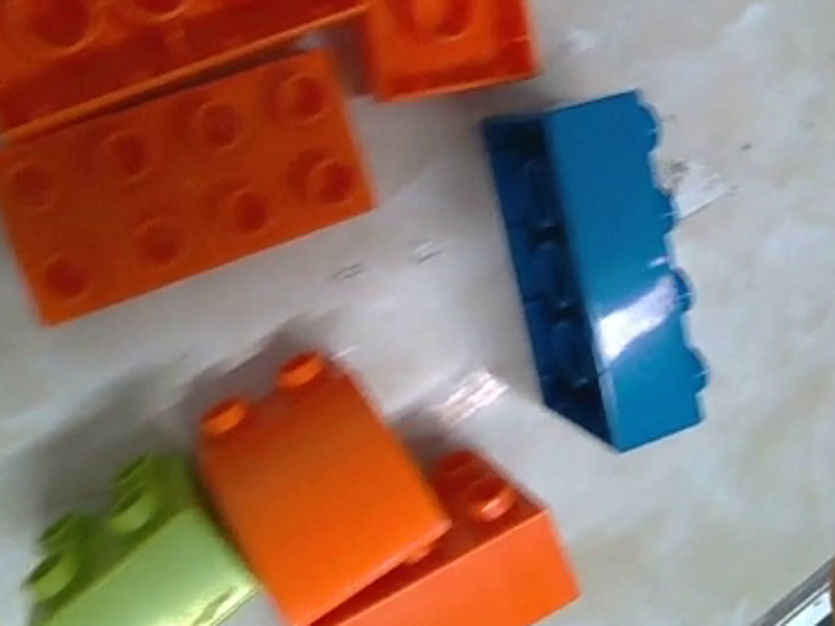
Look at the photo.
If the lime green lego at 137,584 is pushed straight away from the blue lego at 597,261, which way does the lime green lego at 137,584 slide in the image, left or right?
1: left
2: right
1: left
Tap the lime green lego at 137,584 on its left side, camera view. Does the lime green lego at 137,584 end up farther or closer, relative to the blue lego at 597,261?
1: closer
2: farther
1: closer
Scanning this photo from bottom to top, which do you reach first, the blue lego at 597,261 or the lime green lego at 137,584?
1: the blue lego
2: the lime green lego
2: the lime green lego
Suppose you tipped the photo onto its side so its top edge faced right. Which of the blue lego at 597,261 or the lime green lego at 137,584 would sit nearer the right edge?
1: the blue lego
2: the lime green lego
1: the blue lego
